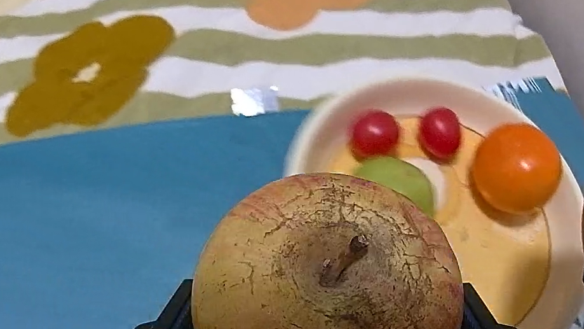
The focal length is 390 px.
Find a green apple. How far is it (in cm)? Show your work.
Pixel: (393, 172)
Opposite edges: (366, 160), (433, 196)
Span in the image = sqrt((433 - 366)**2 + (196 - 160)**2) = 76 px
Real span ~ 4.1 cm
Depth = focal length * real span / span in the image = 390 * 4.1 / 76 = 21.0 cm
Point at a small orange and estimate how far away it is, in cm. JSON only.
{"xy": [516, 166], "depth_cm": 21.8}
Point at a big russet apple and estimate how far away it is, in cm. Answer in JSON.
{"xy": [329, 301], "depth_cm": 7.9}
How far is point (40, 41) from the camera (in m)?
0.53
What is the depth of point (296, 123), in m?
0.28
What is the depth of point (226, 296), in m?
0.08
